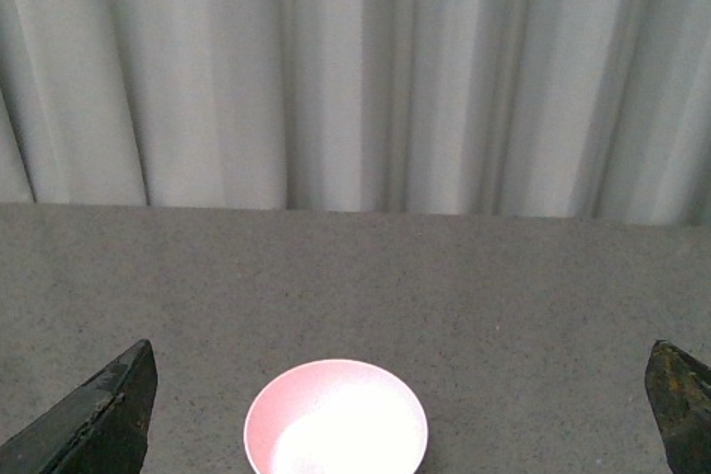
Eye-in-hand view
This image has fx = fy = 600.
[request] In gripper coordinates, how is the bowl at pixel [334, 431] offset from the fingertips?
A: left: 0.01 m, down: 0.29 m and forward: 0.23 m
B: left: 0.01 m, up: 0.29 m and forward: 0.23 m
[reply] A
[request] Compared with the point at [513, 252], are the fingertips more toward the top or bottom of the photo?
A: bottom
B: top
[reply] A
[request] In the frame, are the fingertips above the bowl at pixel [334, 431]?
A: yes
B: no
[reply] A
